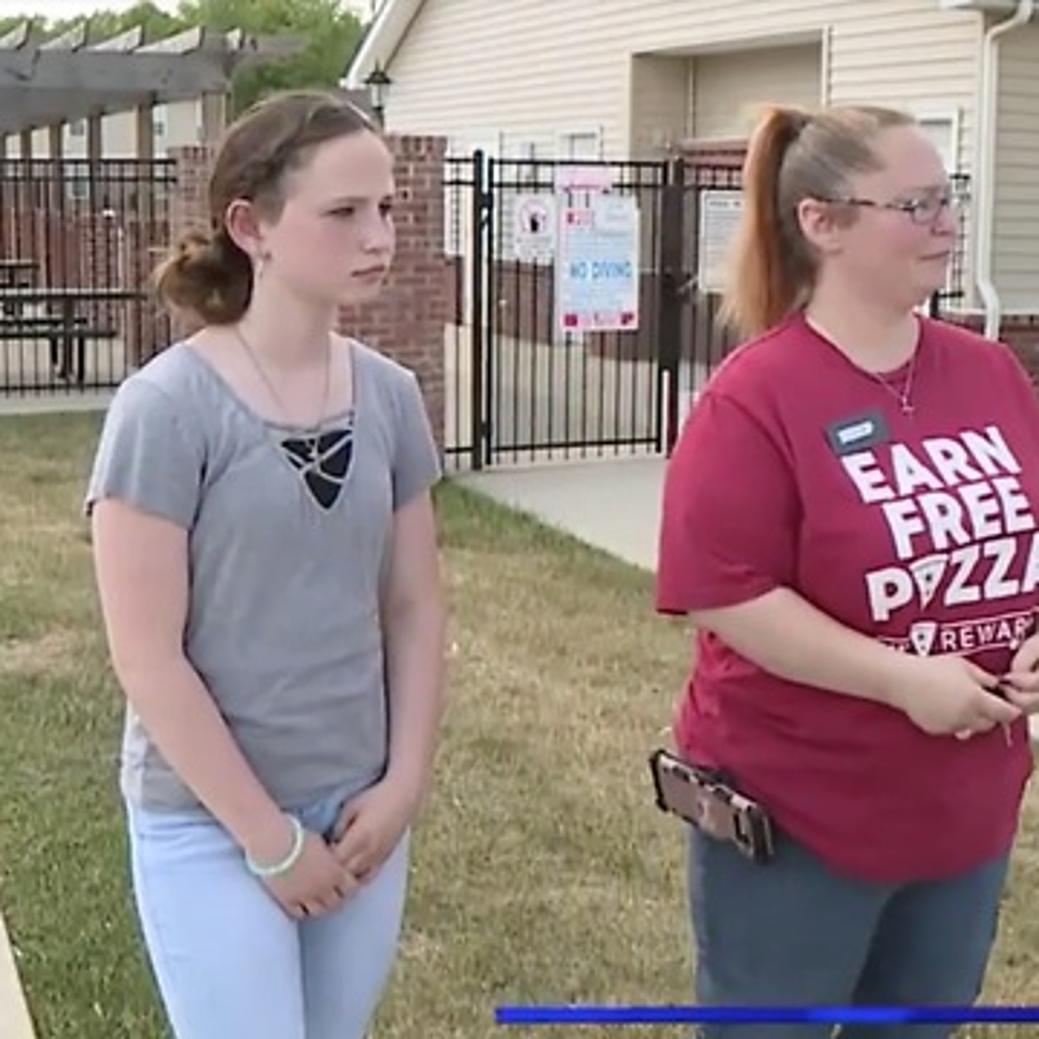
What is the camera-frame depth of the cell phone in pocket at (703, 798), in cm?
238.5
